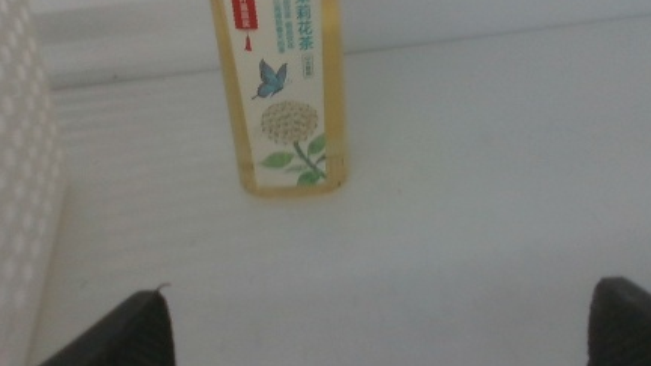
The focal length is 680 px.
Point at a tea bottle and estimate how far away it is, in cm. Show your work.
Location: (282, 56)
Opposite edges: (217, 46), (340, 38)
Span in the image = √((340 − 217)² + (46 − 38)²) = 123 px
Physical span ≈ 5.7 cm
Distance = focal length × physical span / span in the image = 680 × 5.7 / 123 = 31.5 cm
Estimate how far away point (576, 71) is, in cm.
48.2
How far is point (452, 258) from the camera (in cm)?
32.7
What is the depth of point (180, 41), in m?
0.49
